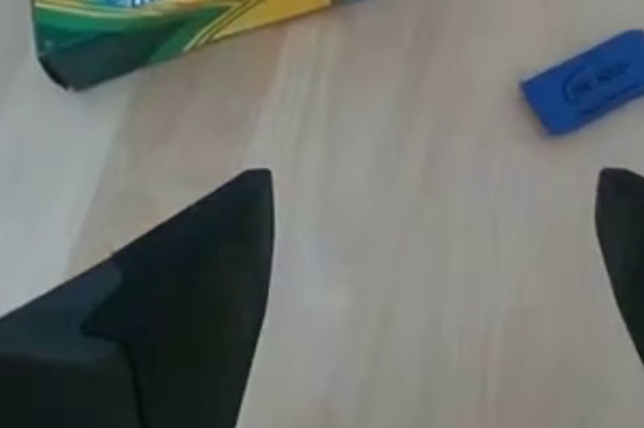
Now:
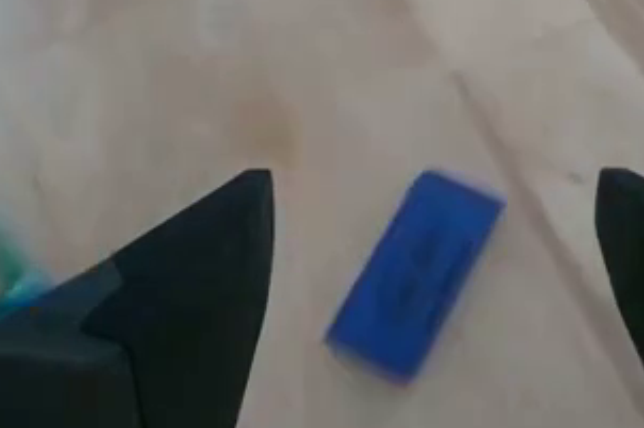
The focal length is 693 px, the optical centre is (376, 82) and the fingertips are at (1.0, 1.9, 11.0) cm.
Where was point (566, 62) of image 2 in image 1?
out of view
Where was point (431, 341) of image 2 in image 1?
[580, 126]
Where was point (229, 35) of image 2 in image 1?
out of view
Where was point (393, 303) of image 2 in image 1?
[570, 90]
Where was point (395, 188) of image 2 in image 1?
[612, 27]
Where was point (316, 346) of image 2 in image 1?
[508, 89]
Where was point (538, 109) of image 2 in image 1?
out of view
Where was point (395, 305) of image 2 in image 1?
[571, 92]
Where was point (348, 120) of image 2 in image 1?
out of view
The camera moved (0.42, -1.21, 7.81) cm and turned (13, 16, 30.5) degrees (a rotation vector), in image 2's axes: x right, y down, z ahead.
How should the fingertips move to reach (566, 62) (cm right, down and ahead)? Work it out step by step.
Same point in image 1: out of view, so can't triangulate
Depth ≈ 19.3 cm
Right of the camera = (x - centre x) × depth / focal length = (566 - 376) × 19.3 / 693 = 5.3 cm
Down from the camera = (y - centre y) × depth / focal length = (62 - 82) × 19.3 / 693 = -0.6 cm
From the fingertips = (right, down, depth) - fingertips = (5.3, -0.6, 19.3) - (1.0, 1.9, 11.0) = (4.3, -2.5, 8.3) cm
Between the fingers? no
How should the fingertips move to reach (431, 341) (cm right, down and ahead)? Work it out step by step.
Same point in image 1: (580, 126)
Lens distortion: small
Without the rotation = (580, 126) rotated by (-13, -16, -30.5) degrees = (426, 217)
Shift in y = 217 - 341 = -124 px
Pixels from centre = 217 - 82 = 135 px
Depth = (focal length × move down - pixels from centre × move ahead) / shift = (693 × (-1.21) - 135 × 7.81) / (-124) = (-838.53 - 1054.35) / (-124) = -1892.88 / (-124) = 15.3 cm
Right of the camera = (x - centre x) × depth / focal length = (431 - 376) × 15.3 / 693 = 1.2 cm
Down from the camera = (y - centre y) × depth / focal length = (341 - 82) × 15.3 / 693 = 5.7 cm
From the fingertips = (right, down, depth) - fingertips = (1.2, 5.7, 15.3) - (1.0, 1.9, 11.0) = (0.2, 3.8, 4.3) cm
Between the fingers? no
